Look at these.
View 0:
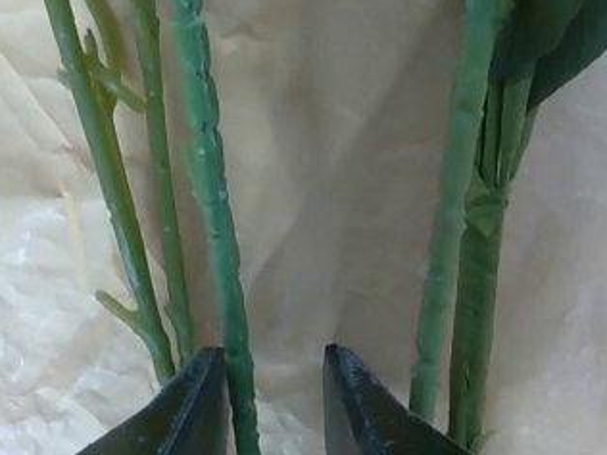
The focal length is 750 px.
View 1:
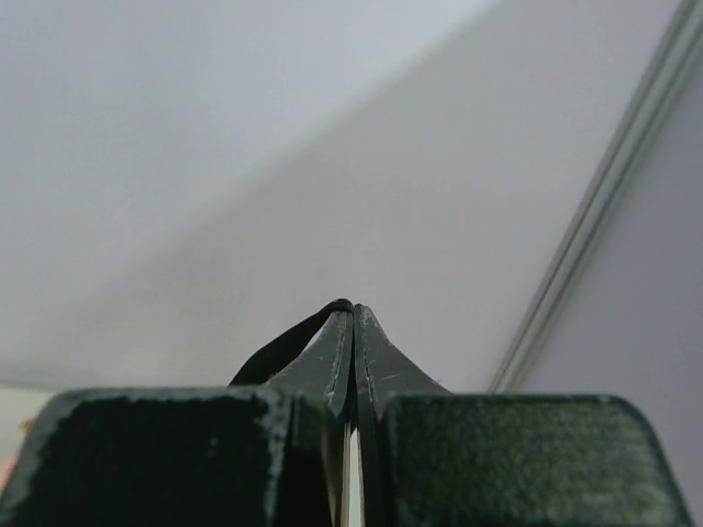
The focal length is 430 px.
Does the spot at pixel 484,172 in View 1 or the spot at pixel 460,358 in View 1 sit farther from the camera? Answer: spot at pixel 460,358 in View 1
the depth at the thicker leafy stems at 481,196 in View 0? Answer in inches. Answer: 4.8
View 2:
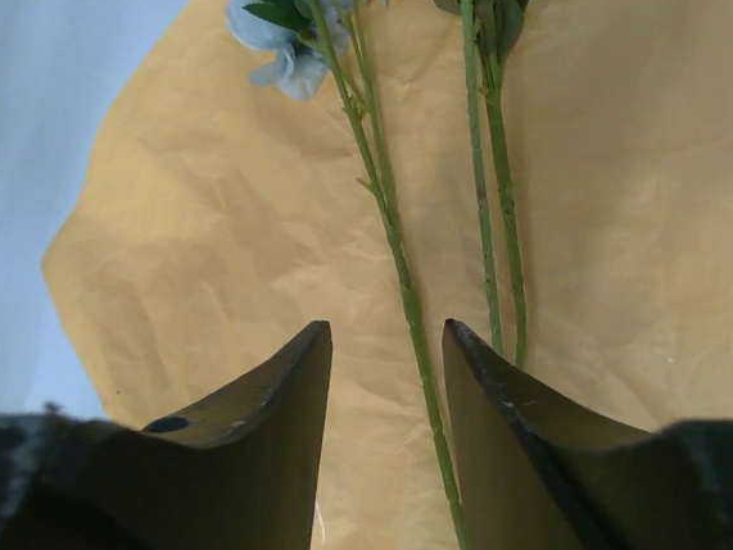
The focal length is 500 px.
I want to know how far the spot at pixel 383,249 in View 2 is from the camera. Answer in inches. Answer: 10.5
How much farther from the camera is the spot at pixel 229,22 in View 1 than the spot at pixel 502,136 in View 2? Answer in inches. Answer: 8.9
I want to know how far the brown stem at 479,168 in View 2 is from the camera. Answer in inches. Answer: 9.6
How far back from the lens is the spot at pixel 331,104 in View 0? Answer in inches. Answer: 5.5
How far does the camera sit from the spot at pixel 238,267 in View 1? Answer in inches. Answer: 23.1
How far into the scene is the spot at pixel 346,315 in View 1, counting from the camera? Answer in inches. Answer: 5.1
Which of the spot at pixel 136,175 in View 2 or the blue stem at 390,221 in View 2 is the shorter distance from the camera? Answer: blue stem at 390,221 in View 2
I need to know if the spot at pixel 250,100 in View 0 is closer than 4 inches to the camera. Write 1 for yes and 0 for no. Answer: 0
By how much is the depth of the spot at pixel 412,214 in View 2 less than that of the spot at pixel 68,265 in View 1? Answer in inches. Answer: 12.0
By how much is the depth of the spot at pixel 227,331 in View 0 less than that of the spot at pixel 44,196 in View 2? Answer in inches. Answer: 11.1
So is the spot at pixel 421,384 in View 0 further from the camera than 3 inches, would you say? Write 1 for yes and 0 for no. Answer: 1
